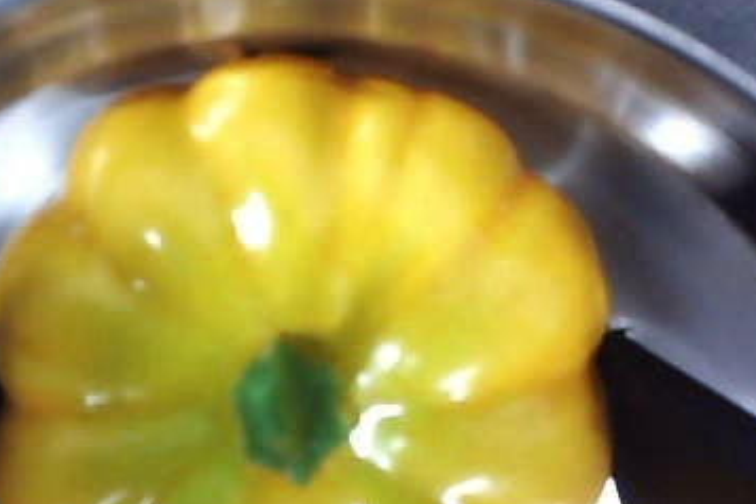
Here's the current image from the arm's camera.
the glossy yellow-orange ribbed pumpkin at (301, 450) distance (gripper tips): 1.3 inches
